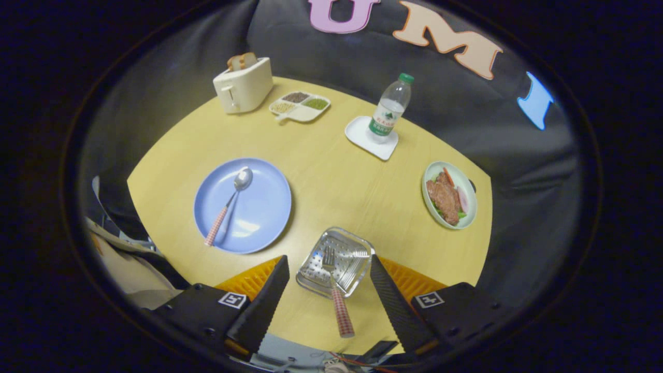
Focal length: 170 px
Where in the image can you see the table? 336,176
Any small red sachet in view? no
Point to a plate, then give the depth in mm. 259,207, 314 mm
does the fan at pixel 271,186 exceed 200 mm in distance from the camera I'd need a view that shows the fan, and this one doesn't.
